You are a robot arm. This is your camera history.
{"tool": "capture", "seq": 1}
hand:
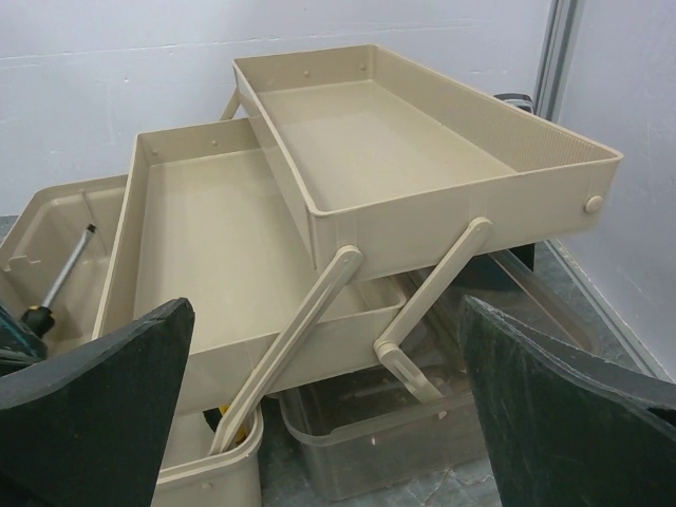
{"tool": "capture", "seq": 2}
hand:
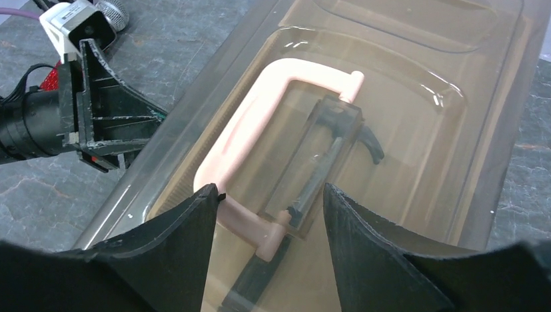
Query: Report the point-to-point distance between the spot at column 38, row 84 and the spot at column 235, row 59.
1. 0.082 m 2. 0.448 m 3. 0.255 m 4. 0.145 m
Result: 2
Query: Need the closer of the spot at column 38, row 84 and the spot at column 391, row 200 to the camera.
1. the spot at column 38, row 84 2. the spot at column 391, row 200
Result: 2
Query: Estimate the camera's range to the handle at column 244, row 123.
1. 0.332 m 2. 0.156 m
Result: 2
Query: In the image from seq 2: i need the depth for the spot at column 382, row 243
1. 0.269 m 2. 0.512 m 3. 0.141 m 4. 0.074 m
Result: 4
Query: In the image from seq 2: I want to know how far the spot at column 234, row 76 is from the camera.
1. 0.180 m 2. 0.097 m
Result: 1
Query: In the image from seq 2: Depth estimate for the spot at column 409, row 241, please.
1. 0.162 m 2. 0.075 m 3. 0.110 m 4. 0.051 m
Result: 2
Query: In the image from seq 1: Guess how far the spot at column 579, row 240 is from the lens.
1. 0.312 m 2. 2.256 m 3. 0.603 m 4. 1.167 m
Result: 3
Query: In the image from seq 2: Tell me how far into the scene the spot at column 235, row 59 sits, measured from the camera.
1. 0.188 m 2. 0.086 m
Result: 1
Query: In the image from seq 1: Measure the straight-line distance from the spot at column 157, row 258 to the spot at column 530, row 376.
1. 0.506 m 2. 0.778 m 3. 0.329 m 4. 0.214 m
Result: 3
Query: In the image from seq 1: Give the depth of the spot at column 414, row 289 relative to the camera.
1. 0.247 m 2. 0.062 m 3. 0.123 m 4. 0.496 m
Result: 1
